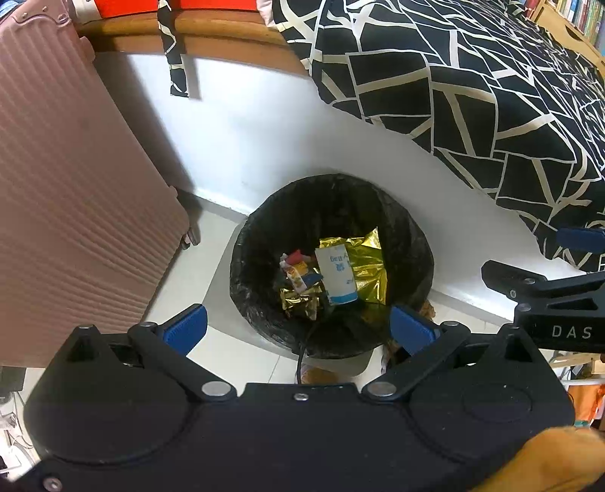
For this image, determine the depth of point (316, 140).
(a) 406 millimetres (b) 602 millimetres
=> (a)
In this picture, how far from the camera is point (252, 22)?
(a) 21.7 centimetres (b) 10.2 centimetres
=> (a)
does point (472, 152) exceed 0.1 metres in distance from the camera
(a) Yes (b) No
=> (a)
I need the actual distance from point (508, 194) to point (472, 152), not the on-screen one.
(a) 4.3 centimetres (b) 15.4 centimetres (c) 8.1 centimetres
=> (c)
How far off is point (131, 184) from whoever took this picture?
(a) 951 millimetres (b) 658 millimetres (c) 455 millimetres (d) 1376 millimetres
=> (c)
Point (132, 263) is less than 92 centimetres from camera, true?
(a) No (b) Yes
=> (b)
